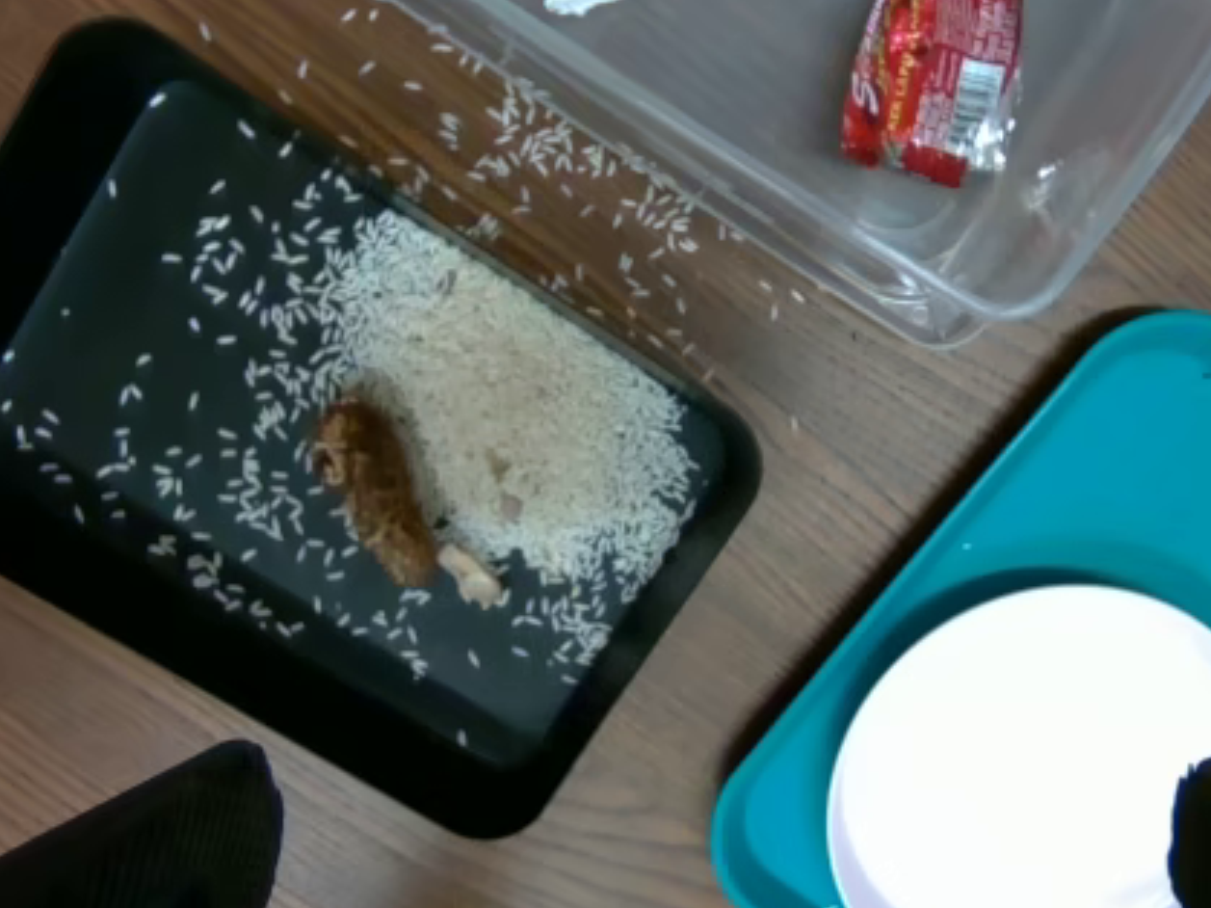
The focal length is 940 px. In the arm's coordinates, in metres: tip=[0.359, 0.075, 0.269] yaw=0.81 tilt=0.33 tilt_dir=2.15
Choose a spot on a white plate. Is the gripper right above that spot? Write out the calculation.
White plate: at (1033, 730)
Where the gripper would land: (677, 457)
Gap right in the image: about 0.148 m
Gap up in the image: about -0.113 m
Image right, in the arm's axes = (cos(yaw), sin(yaw)) = (cos(0.81), sin(0.81)) = (0.689, 0.724)
Image up, in the arm's axes = (-sin(yaw), cos(yaw)) = (-0.724, 0.689)
Move = gap right * image right + gap up * image up = 0.148 * (0.689, 0.724) + (-0.113) * (-0.724, 0.689) = (0.184, 0.029) m
Goal = tip + move = (0.359, 0.075) + (0.184, 0.029) = (0.543, 0.104) m
Length of the move = sqrt(0.184^2 + 0.029^2) = 0.186 m
Lined up (within 0.02 m)? 0.186 >= 0.02, so no
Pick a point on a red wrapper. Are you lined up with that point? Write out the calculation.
Red wrapper: at (937, 56)
Where the gripper would land: (677, 457)
Gap right in the image: about 0.089 m
Gap up in the image: about 0.143 m
Image right, in the arm's axes = (cos(yaw), sin(yaw)) = (cos(0.81), sin(0.81)) = (0.689, 0.724)
Image up, in the arm's axes = (-sin(yaw), cos(yaw)) = (-0.724, 0.689)
Move = gap right * image right + gap up * image up = 0.089 * (0.689, 0.724) + 0.143 * (-0.724, 0.689) = (-0.042, 0.163) m
Goal = tip + move = (0.359, 0.075) + (-0.042, 0.163) = (0.317, 0.238) m
Length of the move = sqrt((-0.042)^2 + 0.163^2) = 0.168 m
Lined up (within 0.02 m)? 0.168 >= 0.02, so no
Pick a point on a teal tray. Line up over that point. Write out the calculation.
Teal tray: at (1186, 487)
Where the gripper would land: (677, 457)
Gap right in the image: about 0.206 m
Gap up in the image: about -0.012 m
Image right, in the arm's axes = (cos(yaw), sin(yaw)) = (cos(0.81), sin(0.81)) = (0.689, 0.724)
Image up, in the arm's axes = (-sin(yaw), cos(yaw)) = (-0.724, 0.689)
Move = gap right * image right + gap up * image up = 0.206 * (0.689, 0.724) + (-0.012) * (-0.724, 0.689) = (0.151, 0.141) m
Goal = tip + move = (0.359, 0.075) + (0.151, 0.141) = (0.510, 0.216) m
Length of the move = sqrt(0.151^2 + 0.141^2) = 0.207 m
Lined up to begin with (within 0.02 m)? 0.207 >= 0.02, so no
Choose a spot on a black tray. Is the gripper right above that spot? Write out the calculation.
Black tray: at (50, 287)
Where the gripper would land: (677, 457)
Gap right in the image: about -0.228 m
Gap up in the image: about 0.061 m
Image right, in the arm's axes = (cos(yaw), sin(yaw)) = (cos(0.81), sin(0.81)) = (0.689, 0.724)
Image up, in the arm's axes = (-sin(yaw), cos(yaw)) = (-0.724, 0.689)
Move = gap right * image right + gap up * image up = -0.228 * (0.689, 0.724) + 0.061 * (-0.724, 0.689) = (-0.201, -0.123) m
Goal = tip + move = (0.359, 0.075) + (-0.201, -0.123) = (0.158, -0.048) m
Length of the move = sqrt((-0.201)^2 + (-0.123)^2) = 0.236 m
Lined up (within 0.02 m)? 0.236 >= 0.02, so no
